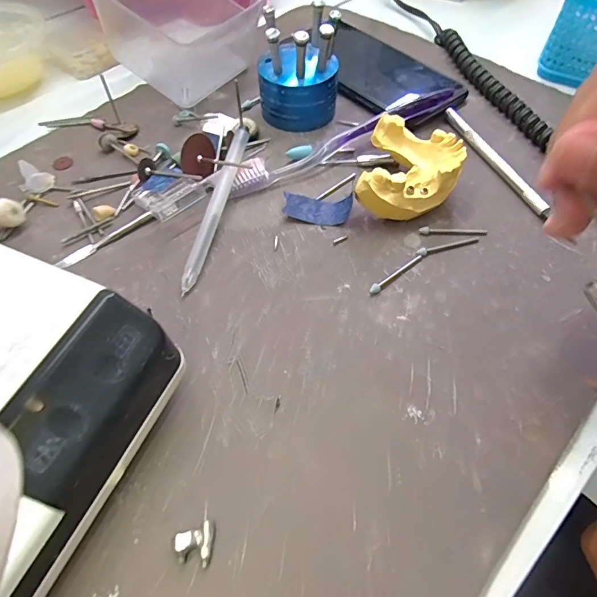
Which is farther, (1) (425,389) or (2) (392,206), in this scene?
(2) (392,206)

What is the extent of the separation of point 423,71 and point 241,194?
19.3cm

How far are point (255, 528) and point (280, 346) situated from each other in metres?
0.086

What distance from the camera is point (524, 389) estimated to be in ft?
0.703

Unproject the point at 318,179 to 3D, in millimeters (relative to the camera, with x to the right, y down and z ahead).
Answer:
(14, -82, 302)

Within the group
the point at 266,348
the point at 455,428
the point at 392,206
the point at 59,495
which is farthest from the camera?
the point at 392,206

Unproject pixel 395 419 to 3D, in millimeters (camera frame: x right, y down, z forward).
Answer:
(46, 58, 207)

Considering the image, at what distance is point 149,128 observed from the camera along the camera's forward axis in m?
0.335

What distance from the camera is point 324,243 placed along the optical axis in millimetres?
269

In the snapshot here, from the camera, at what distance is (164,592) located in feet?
0.556

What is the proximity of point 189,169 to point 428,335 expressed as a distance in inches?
7.17

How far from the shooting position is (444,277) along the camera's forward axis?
25.4cm

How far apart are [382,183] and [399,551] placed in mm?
187

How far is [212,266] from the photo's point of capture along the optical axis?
0.259m

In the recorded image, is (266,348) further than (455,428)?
Yes

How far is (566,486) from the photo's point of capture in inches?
7.55

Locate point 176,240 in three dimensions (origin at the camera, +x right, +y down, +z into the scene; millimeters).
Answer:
(-76, -36, 271)

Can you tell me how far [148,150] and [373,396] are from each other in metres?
0.240

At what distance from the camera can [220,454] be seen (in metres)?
0.199

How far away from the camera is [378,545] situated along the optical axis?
7.04 inches

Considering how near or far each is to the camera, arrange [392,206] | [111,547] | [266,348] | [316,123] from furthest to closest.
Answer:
[316,123] → [392,206] → [266,348] → [111,547]

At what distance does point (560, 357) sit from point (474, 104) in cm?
22.4

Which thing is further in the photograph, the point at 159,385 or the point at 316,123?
the point at 316,123
